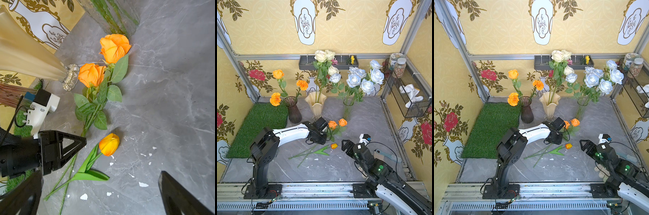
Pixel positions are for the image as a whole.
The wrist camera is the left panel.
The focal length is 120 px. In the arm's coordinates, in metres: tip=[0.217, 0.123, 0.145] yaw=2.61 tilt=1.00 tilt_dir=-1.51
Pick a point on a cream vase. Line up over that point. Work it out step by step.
Cream vase: at (19, 50)
Spot straight below the gripper: (157, 163)
Gap right in the picture ≈ -0.220 m
Gap up in the picture ≈ 0.223 m
Picture right, in the arm's axes = (cos(yaw), sin(yaw)) = (cos(2.61), sin(2.61)) = (-0.862, 0.507)
Picture up, in the arm's axes = (-sin(yaw), cos(yaw)) = (-0.507, -0.862)
Move = gap right × picture right + gap up × picture up = -0.220 × (-0.862, 0.507) + 0.223 × (-0.507, -0.862) = (0.077, -0.304) m
Target = tip + move = (0.217, 0.123) + (0.077, -0.304) = (0.294, -0.181) m
Distance to move = √(0.077² + (-0.304)²) = 0.314 m
Lined up before the move (within 0.02 m)? 0.314 ≥ 0.02, so no
